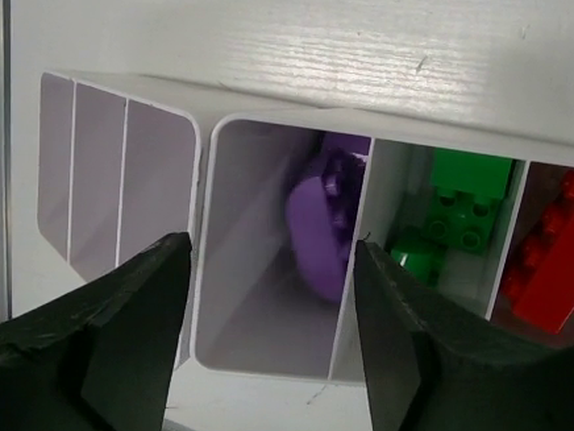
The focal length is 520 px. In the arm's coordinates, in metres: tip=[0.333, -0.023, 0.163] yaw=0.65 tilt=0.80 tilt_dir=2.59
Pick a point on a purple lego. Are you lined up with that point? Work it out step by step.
Purple lego: at (325, 224)
Going straight down, the gripper lands at: (345, 201)
Offset right in the picture ≈ -0.007 m
Offset up in the picture ≈ -0.010 m
Picture right, in the arm's axes = (cos(yaw), sin(yaw)) = (cos(0.65), sin(0.65)) = (0.796, 0.605)
Picture up, in the arm's axes = (-sin(yaw), cos(yaw)) = (-0.605, 0.796)
Move = offset right × picture right + offset up × picture up = -0.007 × (0.796, 0.605) + (-0.010) × (-0.605, 0.796) = (0.000, -0.012) m
Target = tip + move = (0.333, -0.023) + (0.000, -0.012) = (0.333, -0.035) m
Length of the move = √(0.000² + (-0.012)²) = 0.012 m
Lined up (within 0.02 m)? 0.012 < 0.02, so yes
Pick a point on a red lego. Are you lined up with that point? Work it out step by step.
Red lego: at (569, 255)
Going straight down, the gripper lands at: (345, 201)
Offset right in the picture ≈ 0.090 m
Offset up in the picture ≈ -0.013 m
Picture right, in the arm's axes = (cos(yaw), sin(yaw)) = (cos(0.65), sin(0.65)) = (0.796, 0.605)
Picture up, in the arm's axes = (-sin(yaw), cos(yaw)) = (-0.605, 0.796)
Move = offset right × picture right + offset up × picture up = 0.090 × (0.796, 0.605) + (-0.013) × (-0.605, 0.796) = (0.080, 0.044) m
Target = tip + move = (0.333, -0.023) + (0.080, 0.044) = (0.413, 0.021) m
Length of the move = √(0.080² + 0.044²) = 0.091 m
Lined up (within 0.02 m)? 0.091 ≥ 0.02, so no
